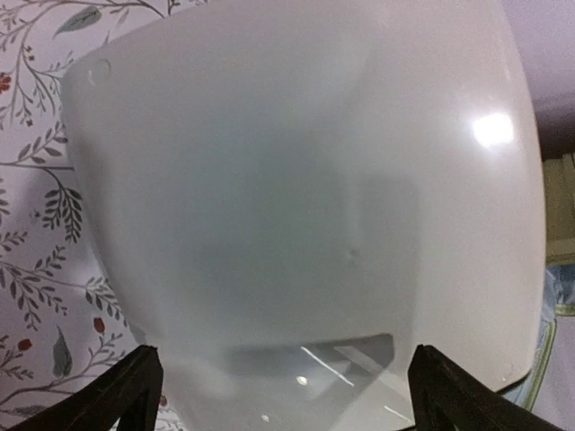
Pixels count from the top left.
Find the depth of the point at (49, 224).
Approx. 13.1 cm

How far would I have to move to get from the point at (126, 12) to the point at (75, 331) in a straight line?
Approx. 19.5 cm

The point at (48, 360) — depth?
Approx. 12.6 cm

What's the camera depth reading for the point at (75, 331)?
Approx. 13.7 cm

